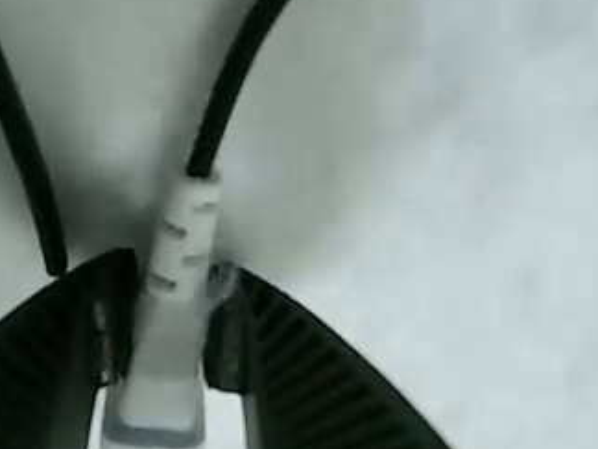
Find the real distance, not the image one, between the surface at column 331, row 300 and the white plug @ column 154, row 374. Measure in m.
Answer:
0.028 meters
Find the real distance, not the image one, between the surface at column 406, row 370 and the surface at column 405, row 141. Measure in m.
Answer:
0.039 meters
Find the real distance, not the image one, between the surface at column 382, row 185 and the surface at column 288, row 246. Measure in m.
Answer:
0.016 meters
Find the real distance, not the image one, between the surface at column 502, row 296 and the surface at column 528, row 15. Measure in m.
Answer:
0.041 meters
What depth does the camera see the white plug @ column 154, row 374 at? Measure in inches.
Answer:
4.7 inches
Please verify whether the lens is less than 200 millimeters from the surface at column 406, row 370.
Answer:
Yes
